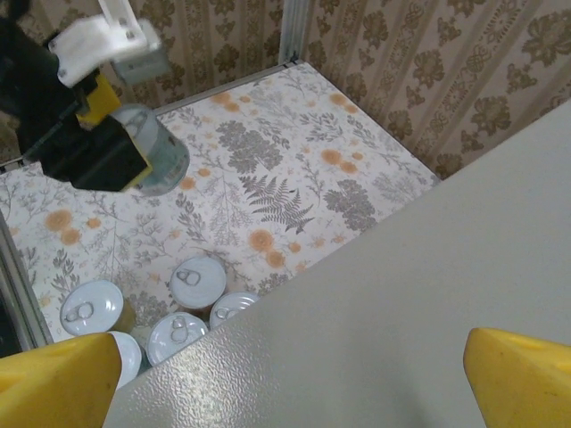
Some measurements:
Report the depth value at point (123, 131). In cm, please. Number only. 27.6
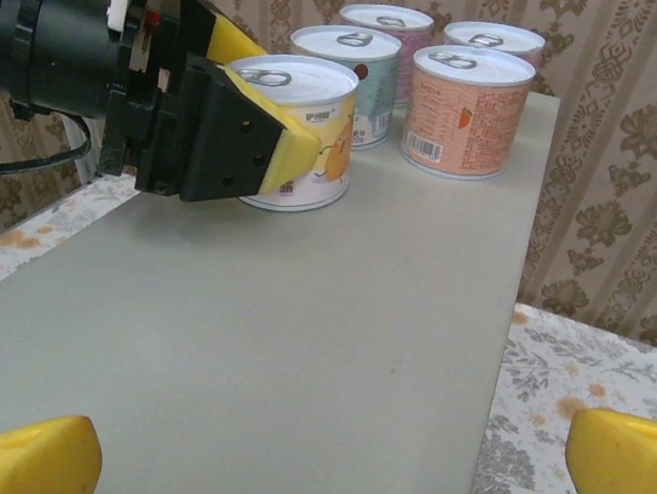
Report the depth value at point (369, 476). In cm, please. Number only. 14.9
